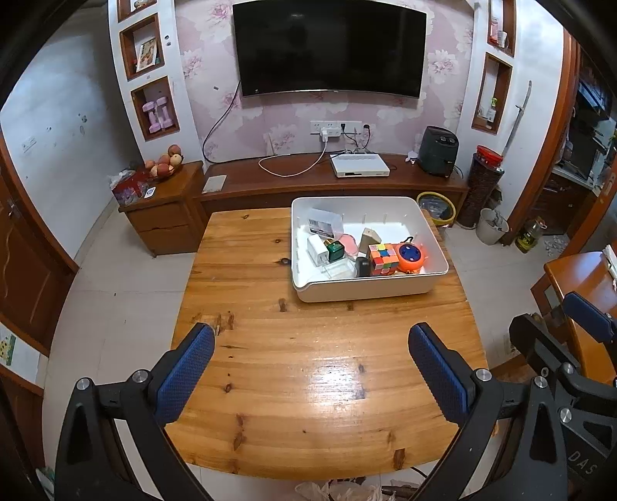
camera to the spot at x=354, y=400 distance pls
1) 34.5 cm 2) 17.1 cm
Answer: 1
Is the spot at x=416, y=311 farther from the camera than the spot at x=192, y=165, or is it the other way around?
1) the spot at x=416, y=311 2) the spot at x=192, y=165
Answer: 2
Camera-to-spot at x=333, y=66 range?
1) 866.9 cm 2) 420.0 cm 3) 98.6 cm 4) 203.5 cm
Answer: 3
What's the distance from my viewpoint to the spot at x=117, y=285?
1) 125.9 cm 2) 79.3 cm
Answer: 1
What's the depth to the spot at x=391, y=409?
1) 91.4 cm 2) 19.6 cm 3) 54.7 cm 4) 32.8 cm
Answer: 4
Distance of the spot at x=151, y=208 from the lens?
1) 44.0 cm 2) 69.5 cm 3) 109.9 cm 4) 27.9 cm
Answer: 3
